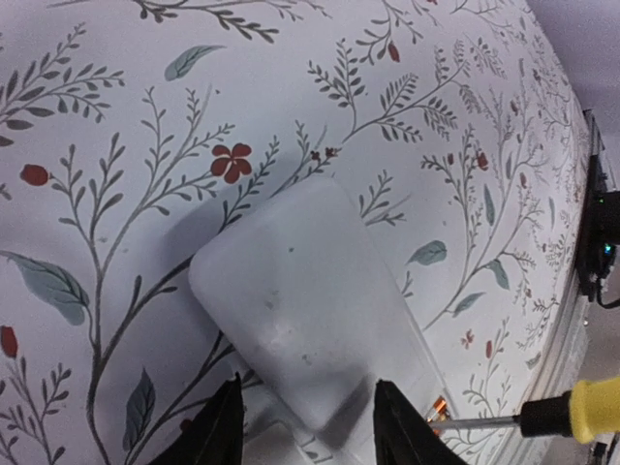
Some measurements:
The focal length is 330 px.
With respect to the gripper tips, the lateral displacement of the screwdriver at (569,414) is 7.0 cm to the right.
